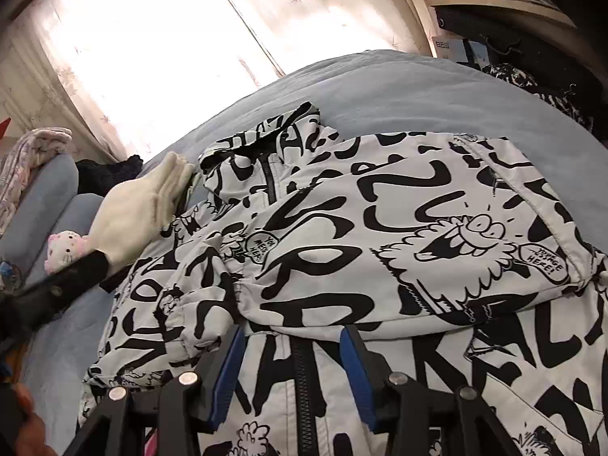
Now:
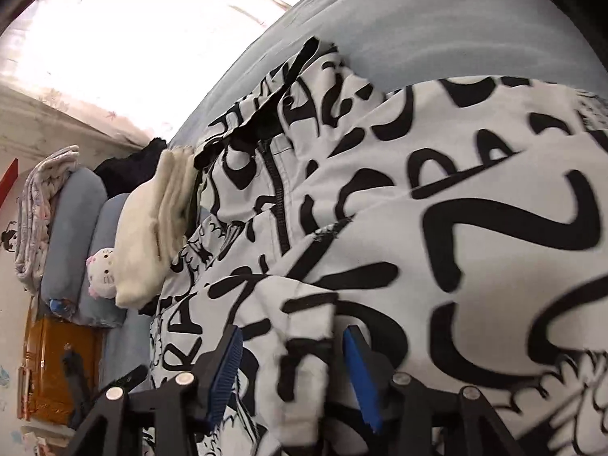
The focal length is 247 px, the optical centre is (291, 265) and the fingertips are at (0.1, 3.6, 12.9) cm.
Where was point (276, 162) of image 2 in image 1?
[270, 167]
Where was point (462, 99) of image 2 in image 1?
[386, 142]
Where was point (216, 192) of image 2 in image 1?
[220, 180]
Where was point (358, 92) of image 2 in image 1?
[329, 136]
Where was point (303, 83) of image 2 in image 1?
[296, 127]
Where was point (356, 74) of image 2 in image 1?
[330, 127]
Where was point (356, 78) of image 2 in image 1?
[330, 128]
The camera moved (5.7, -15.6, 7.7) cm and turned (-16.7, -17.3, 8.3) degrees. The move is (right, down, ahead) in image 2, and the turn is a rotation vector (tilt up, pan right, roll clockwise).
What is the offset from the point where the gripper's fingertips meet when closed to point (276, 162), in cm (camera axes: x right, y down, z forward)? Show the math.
In image 1: (270, 167)
Lens distortion: small
With the camera's turn undone = (270, 167) rotated by (16.7, 17.3, -8.3) degrees = (326, 67)
Parallax in y = 67 − 162 = -95 px
Pixels from centre = 67 − 265 = -198 px
Depth = (focal length × move down − pixels from centre × move ahead) / parallax = (247 × (-15.6) − (-198) × 7.7) / (-95) = (-3853.2 − (-1524.6)) / (-95) = -2328.6 / (-95) = 24.5 cm
Right of the camera ≈ -1.6 cm
Down from the camera ≈ -10.8 cm
From the fingertips = (right, down, depth) − fingertips = (-1.6, -10.8, 24.5) − (0.1, 3.6, 12.9) = (-1.7, -14.4, 11.6) cm
If I closed now, would that point be between the fingertips? no
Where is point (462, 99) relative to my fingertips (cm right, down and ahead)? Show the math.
In image 1: (386, 142)
Lens distortion: noticeable, but triangulation still works here
With the camera's turn undone = (386, 142) rotated by (16.7, 17.3, -8.3) degrees = (493, -38)
Parallax in y = -38 − 99 = -137 px
Pixels from centre = -38 − 265 = -303 px
Depth = (focal length × move down − pixels from centre × move ahead) / parallax = (247 × (-15.6) − (-303) × 7.7) / (-137) = (-3853.2 − (-2333.1)) / (-137) = -1520.1 / (-137) = 11.1 cm
Right of the camera ≈ 11.9 cm
Down from the camera ≈ -11.5 cm
From the fingertips = (right, down, depth) − fingertips = (11.9, -11.5, 11.1) − (0.1, 3.6, 12.9) = (11.8, -15.1, -1.8) cm
If I closed now, would that point be between the fingertips? no
